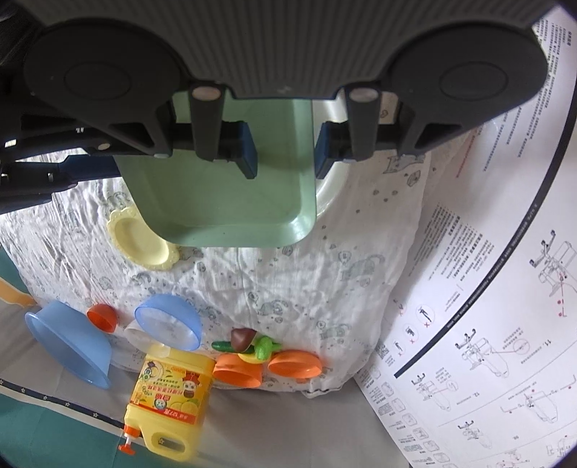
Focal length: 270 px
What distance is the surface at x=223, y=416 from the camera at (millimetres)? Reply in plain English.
Maybe 505 mm.
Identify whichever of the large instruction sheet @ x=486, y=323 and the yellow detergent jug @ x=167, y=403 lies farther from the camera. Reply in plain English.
The more distant is the yellow detergent jug.
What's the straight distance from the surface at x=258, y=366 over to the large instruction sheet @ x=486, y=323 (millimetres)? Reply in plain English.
The distance is about 376 mm.
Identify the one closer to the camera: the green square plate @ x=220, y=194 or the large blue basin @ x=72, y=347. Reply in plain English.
The green square plate is closer.
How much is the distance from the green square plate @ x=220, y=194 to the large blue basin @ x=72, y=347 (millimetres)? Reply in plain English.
Approximately 505 mm.
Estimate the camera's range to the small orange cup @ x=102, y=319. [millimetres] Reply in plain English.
About 420 mm.
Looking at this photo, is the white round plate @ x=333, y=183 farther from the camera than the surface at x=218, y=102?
yes
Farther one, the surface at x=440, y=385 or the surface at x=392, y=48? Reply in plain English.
It would be the surface at x=440, y=385.
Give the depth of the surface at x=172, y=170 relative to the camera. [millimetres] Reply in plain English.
Approximately 172 mm.
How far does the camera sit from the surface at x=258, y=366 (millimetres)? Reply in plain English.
I'd estimate 444 mm.
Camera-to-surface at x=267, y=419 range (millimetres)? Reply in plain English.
Roughly 513 mm from the viewpoint.
